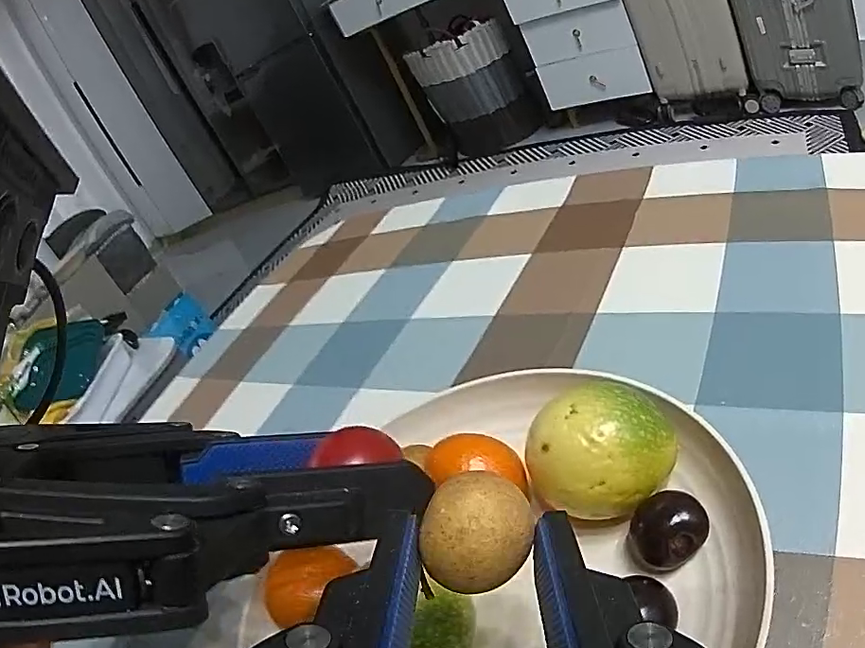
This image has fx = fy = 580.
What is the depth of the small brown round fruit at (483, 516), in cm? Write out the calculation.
Actual size ≈ 2.7 cm
Edges: (448, 588), (504, 477)
Size in the image = √((504 - 448)² + (588 - 477)²) = 124 px
Depth = focal length × actual size / size in the image = 580 × 2.7 / 124 = 12.6 cm
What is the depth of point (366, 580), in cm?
9.7
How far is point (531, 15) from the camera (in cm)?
149.7
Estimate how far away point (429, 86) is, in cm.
181.9
